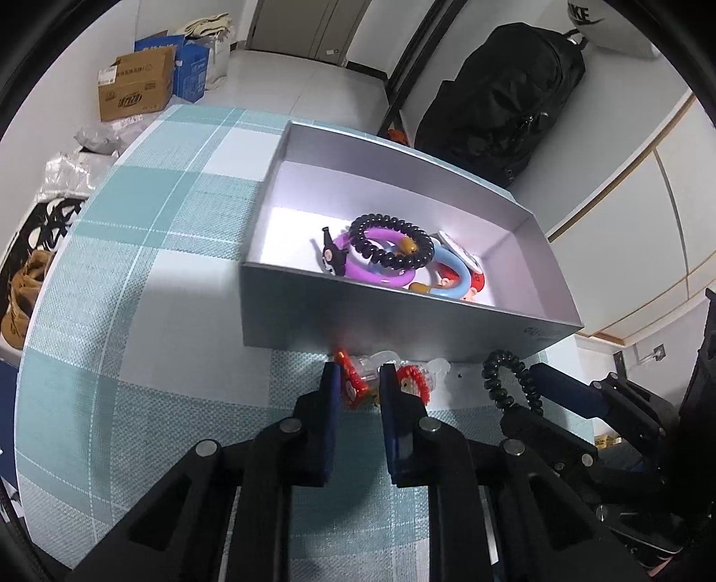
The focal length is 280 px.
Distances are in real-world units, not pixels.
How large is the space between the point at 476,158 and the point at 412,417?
0.501m

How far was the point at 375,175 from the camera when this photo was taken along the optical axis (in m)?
0.149

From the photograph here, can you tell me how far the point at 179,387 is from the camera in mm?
99

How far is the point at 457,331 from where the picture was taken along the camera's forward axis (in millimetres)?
113

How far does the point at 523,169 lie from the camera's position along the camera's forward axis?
441 millimetres

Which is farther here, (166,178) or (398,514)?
(166,178)

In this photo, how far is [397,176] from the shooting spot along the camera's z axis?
0.493ft

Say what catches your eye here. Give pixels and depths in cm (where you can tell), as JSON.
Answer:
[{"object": "blue bangle", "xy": [460, 269]}, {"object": "purple bangle", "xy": [363, 269]}, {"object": "black backpack", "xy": [506, 103], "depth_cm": 31.8}, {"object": "small black charm", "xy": [334, 258], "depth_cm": 14.1}]

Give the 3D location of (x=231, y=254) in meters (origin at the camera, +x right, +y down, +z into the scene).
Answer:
(-0.069, -0.028, 0.139)

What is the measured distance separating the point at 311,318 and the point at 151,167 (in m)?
0.178

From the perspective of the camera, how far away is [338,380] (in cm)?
10.6

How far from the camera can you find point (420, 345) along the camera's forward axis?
0.409ft

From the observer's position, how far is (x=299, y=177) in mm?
146

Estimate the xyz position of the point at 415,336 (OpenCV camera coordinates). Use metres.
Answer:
(0.025, 0.013, 0.116)

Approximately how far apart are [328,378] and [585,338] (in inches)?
49.56

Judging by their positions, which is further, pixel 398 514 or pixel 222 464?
pixel 398 514

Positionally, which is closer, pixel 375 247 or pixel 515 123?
pixel 375 247

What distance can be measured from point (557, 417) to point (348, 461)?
0.180 metres
